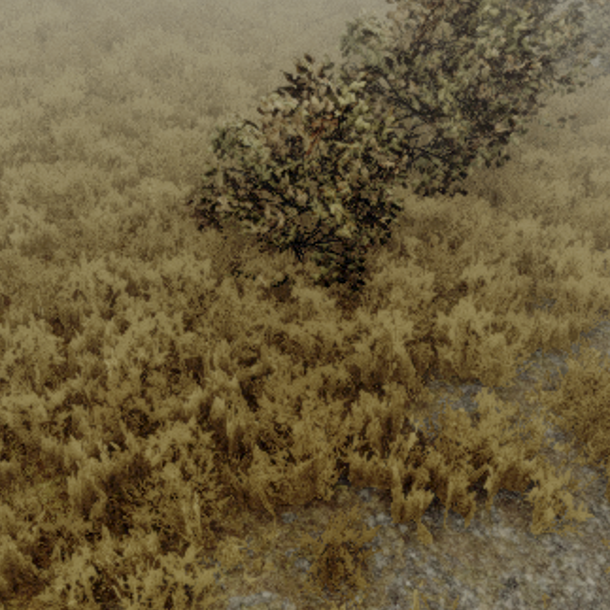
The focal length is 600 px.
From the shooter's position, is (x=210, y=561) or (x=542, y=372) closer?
(x=210, y=561)

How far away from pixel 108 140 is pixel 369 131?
4.55 metres

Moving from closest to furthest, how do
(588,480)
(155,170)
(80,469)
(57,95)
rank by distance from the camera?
(80,469) < (588,480) < (155,170) < (57,95)

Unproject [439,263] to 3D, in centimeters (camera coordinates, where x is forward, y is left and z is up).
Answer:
(685, -152, 44)

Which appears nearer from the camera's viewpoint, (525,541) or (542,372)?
(525,541)

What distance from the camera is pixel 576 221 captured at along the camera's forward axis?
8.12 meters

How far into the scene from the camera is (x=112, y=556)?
364 centimetres

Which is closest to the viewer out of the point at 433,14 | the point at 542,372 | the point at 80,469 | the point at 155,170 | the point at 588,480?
the point at 80,469

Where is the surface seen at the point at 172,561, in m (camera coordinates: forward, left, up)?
(3.29, 0.74, -1.45)

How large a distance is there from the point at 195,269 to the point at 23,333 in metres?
1.65

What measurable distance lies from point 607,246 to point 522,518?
4.53 m

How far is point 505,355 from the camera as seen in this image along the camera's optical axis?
5.35m

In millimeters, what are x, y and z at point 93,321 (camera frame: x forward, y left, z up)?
(5434, 1875, -177)

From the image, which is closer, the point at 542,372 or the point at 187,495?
the point at 187,495

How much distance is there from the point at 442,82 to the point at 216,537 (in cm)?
563

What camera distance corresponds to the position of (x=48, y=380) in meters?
4.89

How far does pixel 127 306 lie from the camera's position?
590 centimetres

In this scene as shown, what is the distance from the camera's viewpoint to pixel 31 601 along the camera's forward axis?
3633 mm

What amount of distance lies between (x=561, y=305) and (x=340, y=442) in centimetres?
375

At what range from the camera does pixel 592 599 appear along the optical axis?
3.81m

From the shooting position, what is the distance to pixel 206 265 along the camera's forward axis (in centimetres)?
591

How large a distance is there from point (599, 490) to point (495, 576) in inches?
51.9

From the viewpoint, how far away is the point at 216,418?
480 centimetres
